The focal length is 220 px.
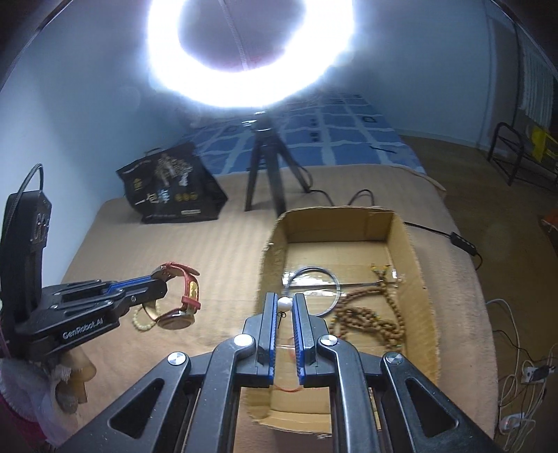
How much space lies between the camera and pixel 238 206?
0.429 metres

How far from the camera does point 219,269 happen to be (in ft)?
1.082

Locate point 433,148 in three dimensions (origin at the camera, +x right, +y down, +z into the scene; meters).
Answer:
(1.092, -0.669, 1.137)

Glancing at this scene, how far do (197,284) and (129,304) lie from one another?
0.198 ft

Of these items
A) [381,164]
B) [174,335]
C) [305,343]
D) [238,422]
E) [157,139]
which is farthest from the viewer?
[157,139]

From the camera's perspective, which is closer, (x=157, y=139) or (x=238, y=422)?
(x=238, y=422)

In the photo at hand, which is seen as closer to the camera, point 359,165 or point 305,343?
point 305,343

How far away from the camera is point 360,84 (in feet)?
3.575

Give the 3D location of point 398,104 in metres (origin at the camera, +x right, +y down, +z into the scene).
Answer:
(0.842, -0.993, 1.133)

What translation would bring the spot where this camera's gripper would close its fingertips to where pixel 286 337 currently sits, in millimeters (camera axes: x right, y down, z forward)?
(5, 77, 110)

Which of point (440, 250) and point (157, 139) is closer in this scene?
point (440, 250)

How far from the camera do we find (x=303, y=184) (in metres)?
0.406

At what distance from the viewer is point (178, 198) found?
1.300 ft

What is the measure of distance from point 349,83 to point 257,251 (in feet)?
4.664

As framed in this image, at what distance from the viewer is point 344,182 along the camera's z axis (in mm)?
426

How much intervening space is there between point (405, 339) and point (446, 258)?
0.162 meters

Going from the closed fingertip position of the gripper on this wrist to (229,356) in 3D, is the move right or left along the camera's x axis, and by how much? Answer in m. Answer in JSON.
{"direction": "left", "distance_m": 0.019}

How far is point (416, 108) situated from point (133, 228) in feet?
5.899

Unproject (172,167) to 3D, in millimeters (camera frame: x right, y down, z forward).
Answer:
(-207, -144, 356)

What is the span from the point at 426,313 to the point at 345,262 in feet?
0.456

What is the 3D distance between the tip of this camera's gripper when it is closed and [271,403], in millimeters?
151

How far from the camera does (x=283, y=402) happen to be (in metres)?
0.186

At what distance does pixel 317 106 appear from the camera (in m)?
0.903

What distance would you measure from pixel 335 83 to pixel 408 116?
59.1cm

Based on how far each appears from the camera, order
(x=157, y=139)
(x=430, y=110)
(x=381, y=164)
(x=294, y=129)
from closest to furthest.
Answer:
(x=381, y=164) → (x=294, y=129) → (x=157, y=139) → (x=430, y=110)

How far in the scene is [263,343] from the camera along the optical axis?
0.254 feet

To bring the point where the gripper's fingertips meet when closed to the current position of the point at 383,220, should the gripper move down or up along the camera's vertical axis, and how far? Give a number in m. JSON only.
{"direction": "up", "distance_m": 0.068}
